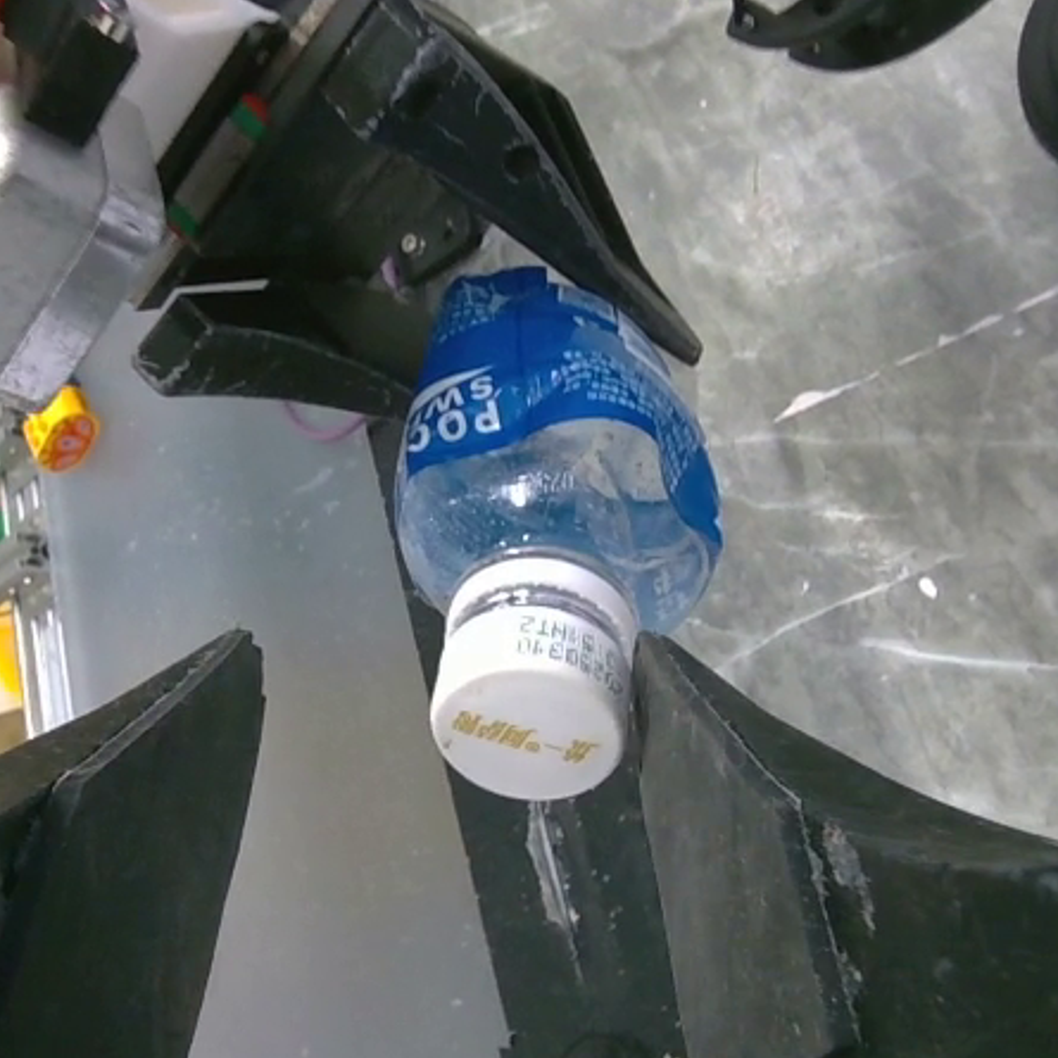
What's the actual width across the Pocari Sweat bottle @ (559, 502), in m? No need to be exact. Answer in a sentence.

Measured across, the Pocari Sweat bottle @ (559, 502) comes to 0.06 metres.

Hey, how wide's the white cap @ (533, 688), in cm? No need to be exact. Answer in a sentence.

A gripper closing on the white cap @ (533, 688) needs an opening of about 3 centimetres.

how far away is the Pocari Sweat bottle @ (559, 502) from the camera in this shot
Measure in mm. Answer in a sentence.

The Pocari Sweat bottle @ (559, 502) sits 165 millimetres from the camera.

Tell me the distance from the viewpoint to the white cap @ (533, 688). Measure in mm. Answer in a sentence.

Measured from the camera, the white cap @ (533, 688) is 133 millimetres away.

